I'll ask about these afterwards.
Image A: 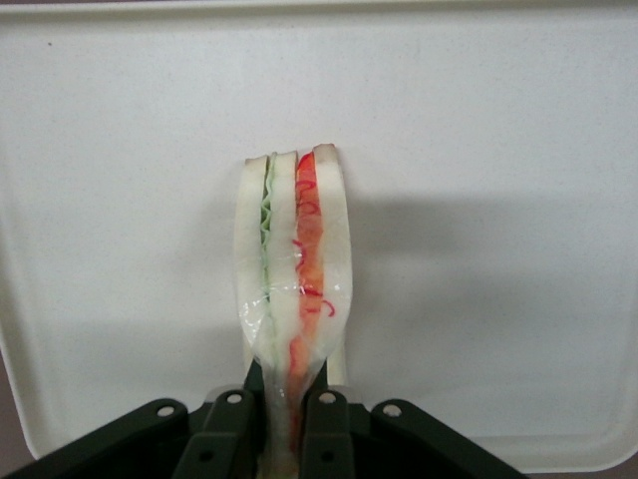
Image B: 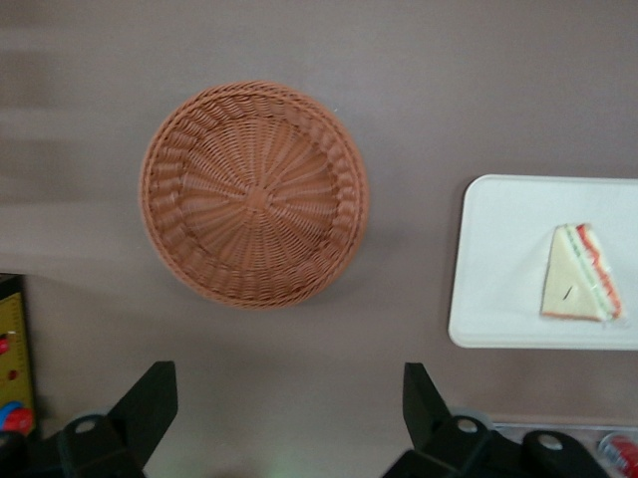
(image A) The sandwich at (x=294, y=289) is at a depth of 0.146 metres.
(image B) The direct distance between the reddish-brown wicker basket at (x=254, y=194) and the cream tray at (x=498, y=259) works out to 0.370 metres.
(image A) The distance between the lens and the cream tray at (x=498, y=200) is 0.205 metres.
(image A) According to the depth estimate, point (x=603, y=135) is 0.196 metres from the camera.
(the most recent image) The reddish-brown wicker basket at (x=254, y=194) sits 0.530 metres from the camera.
